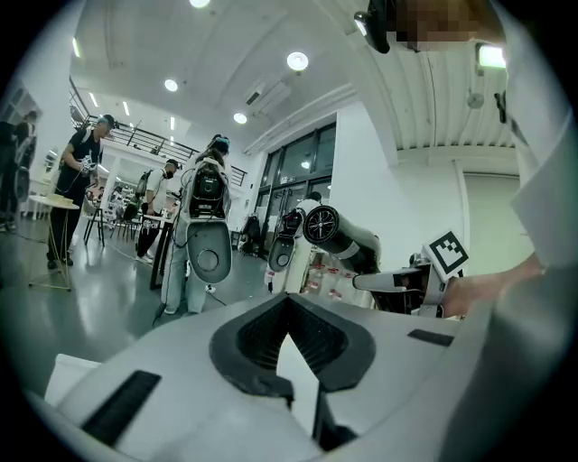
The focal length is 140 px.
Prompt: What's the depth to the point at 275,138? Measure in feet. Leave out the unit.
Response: 16.1

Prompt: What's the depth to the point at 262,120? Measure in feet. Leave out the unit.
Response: 15.3

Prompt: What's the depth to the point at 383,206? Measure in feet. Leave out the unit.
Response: 6.4

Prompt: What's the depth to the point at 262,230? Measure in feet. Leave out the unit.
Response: 15.6

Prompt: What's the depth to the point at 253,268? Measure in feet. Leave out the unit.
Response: 9.9

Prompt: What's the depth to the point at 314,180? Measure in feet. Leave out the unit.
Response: 11.6

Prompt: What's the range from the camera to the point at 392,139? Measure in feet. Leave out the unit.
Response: 4.9

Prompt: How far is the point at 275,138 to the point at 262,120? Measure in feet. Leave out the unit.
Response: 3.2

